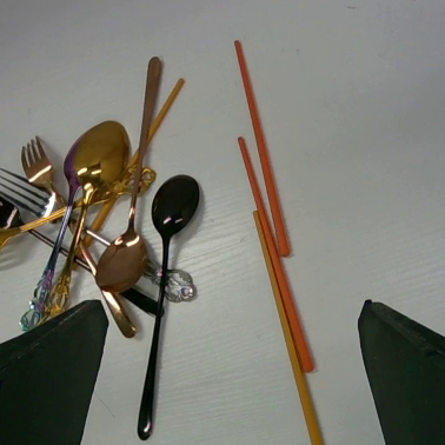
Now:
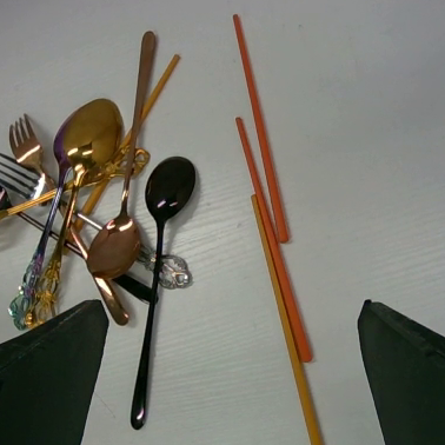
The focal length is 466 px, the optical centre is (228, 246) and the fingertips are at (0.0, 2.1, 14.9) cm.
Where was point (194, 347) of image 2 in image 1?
[199, 359]
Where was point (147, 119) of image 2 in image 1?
[153, 140]
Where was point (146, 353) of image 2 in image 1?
[152, 365]
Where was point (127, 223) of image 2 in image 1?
[134, 238]
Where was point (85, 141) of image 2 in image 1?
[94, 162]
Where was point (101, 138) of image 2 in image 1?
[109, 158]
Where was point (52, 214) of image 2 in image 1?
[62, 231]
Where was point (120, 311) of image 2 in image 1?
[128, 324]
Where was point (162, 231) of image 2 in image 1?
[168, 246]
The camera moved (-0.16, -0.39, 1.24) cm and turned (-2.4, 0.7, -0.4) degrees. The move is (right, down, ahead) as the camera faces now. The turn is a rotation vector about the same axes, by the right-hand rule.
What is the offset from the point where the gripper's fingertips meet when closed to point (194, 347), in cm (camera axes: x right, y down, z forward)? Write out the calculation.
Same point in image 1: (199, 359)
Lens distortion: small
Corrected for the turn = (199, 359) rotated by (2.4, -0.7, 0.4) degrees = (193, 338)
Parallax in y = 338 − 347 = -9 px, too small to triangulate
Depth by eye ≈ 34.0 cm
Right of the camera = (x − centre x) × depth / focal length = (194 − 228) × 34.0 / 466 = -2.5 cm
Down from the camera = (y − centre y) × depth / focal length = (347 − 246) × 34.0 / 466 = 7.4 cm
From the fingertips = (right, down, depth) − fingertips = (-2.5, 7.4, 34.0) − (0.0, 2.1, 14.9) = (-2.5, 5.3, 19.1) cm
Between the fingers? no
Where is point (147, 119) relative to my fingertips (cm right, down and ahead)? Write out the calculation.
Same point in image 1: (153, 140)
Lens distortion: small
Corrected for the turn = (153, 140) rotated by (2.4, -0.7, 0.4) degrees = (147, 118)
Parallax in y = 118 − 119 = -1 px, too small to triangulate
Depth by eye ≈ 37.6 cm
Right of the camera = (x − centre x) × depth / focal length = (147 − 228) × 37.6 / 466 = -6.5 cm
Down from the camera = (y − centre y) × depth / focal length = (119 − 246) × 37.6 / 466 = -10.2 cm
From the fingertips = (right, down, depth) − fingertips = (-6.5, -10.2, 37.6) − (0.0, 2.1, 14.9) = (-6.5, -12.3, 22.7) cm
Between the fingers? no
